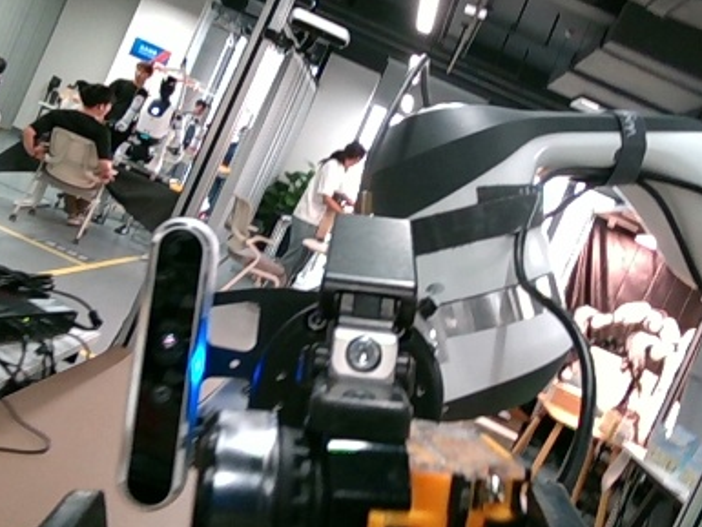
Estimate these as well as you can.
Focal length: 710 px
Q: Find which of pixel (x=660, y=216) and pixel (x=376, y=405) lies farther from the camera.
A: From the camera's viewpoint, the farther of pixel (x=660, y=216) and pixel (x=376, y=405) is pixel (x=660, y=216).
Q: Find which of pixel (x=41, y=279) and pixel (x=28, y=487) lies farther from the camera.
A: From the camera's viewpoint, the farther of pixel (x=41, y=279) and pixel (x=28, y=487) is pixel (x=41, y=279).
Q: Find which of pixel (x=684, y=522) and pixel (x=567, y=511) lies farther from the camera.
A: From the camera's viewpoint, the farther of pixel (x=684, y=522) and pixel (x=567, y=511) is pixel (x=684, y=522).
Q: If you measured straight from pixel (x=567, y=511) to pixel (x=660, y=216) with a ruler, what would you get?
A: The 3D distance between pixel (x=567, y=511) and pixel (x=660, y=216) comes to 40.9 centimetres.
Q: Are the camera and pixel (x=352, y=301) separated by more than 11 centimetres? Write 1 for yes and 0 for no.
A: 1
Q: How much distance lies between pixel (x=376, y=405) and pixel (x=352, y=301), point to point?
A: The segment joining pixel (x=376, y=405) and pixel (x=352, y=301) has a length of 4.4 centimetres.
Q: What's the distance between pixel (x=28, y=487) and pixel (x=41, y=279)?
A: The distance of pixel (x=28, y=487) from pixel (x=41, y=279) is about 55.4 centimetres.
